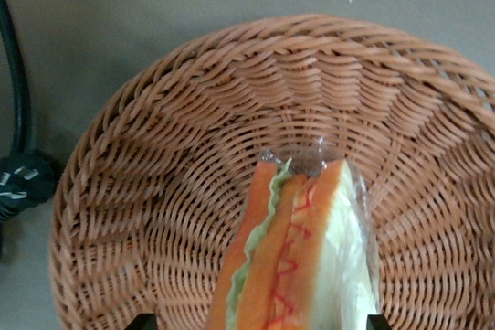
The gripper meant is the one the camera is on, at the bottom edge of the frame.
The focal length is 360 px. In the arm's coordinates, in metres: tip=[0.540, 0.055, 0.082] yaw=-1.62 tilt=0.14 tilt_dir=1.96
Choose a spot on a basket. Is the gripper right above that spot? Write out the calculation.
Basket: pixel (474, 190)
Going straight down, the gripper lands at: (264, 320)
Gap right in the picture ≈ 0.108 m
Gap up in the picture ≈ 0.051 m
Picture right, in the arm's axes = (cos(yaw), sin(yaw)) = (cos(-1.62), sin(-1.62)) = (-0.049, -0.999)
Picture up, in the arm's axes = (-sin(yaw), cos(yaw)) = (0.999, -0.049)
Move = gap right × picture right + gap up × picture up = 0.108 × (-0.049, -0.999) + 0.051 × (0.999, -0.049) = (0.046, -0.110) m
New position = tip + move = (0.540, 0.055) + (0.046, -0.110) = (0.586, -0.055) m
Distance to move = √(0.046² + (-0.110)²) = 0.119 m
Lined up (within 0.02 m)? 0.119 ≥ 0.02, so no
